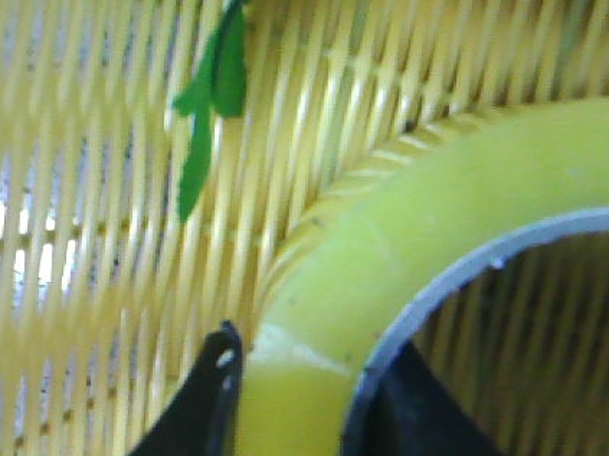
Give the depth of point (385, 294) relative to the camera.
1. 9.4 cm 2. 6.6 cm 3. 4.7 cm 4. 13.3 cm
1
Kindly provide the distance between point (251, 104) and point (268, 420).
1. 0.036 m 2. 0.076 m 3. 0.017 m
2
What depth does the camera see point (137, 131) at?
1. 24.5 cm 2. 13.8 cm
2
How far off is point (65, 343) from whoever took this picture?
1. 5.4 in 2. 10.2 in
1
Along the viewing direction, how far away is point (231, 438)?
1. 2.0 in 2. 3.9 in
2
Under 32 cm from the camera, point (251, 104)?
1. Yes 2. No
1
